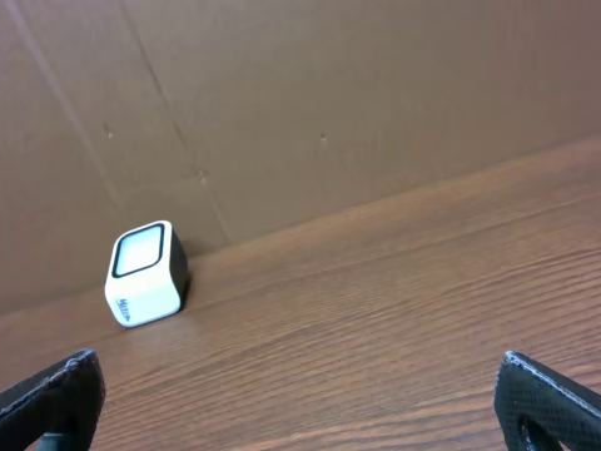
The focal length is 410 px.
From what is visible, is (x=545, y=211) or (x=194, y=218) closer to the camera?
(x=545, y=211)

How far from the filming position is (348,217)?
2.029ft

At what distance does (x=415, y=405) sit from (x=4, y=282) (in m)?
0.739

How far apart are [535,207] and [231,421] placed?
40.6 cm

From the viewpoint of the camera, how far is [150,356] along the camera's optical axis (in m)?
0.460

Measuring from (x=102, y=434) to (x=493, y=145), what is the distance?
61.9cm

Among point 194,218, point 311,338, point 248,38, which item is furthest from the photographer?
point 194,218

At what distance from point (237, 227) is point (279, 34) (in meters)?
0.297

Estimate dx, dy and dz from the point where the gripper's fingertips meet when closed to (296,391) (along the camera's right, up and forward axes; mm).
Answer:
(-3, -106, 249)

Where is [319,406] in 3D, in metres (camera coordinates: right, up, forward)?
(0.016, -0.143, 0.322)

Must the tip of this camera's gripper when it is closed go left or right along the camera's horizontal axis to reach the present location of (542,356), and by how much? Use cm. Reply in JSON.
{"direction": "right", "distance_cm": 17.8}

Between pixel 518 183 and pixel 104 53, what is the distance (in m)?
0.591

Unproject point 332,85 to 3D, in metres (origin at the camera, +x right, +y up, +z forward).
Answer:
(0.045, 0.198, 0.575)

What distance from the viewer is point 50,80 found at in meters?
0.569

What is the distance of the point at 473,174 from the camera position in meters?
0.606

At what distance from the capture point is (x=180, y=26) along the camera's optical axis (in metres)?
0.542

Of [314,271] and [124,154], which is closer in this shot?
[314,271]

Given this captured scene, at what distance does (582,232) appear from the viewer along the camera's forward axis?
407mm

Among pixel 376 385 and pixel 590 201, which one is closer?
pixel 376 385

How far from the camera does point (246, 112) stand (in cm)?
58.9

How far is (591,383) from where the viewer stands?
0.874 ft

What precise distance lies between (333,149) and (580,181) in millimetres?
321

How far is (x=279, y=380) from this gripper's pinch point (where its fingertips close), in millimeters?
286

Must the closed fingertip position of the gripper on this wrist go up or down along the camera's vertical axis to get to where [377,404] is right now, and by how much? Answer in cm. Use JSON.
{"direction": "down", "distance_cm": 10.1}

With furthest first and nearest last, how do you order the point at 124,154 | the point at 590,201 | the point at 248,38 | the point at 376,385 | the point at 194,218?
the point at 194,218
the point at 124,154
the point at 248,38
the point at 590,201
the point at 376,385

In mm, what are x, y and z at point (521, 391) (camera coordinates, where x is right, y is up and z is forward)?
(46, -34, 84)

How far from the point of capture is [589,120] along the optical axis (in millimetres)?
600
